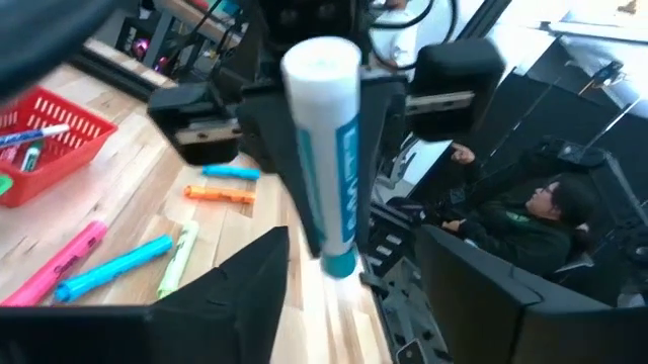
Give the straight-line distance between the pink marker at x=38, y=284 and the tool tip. 29.6 centimetres.
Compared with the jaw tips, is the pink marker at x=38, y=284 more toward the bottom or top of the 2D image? Bottom.
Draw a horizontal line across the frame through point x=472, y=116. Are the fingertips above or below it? Below.
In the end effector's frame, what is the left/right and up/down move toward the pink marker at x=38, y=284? 24.5 centimetres left / 11.2 centimetres down.
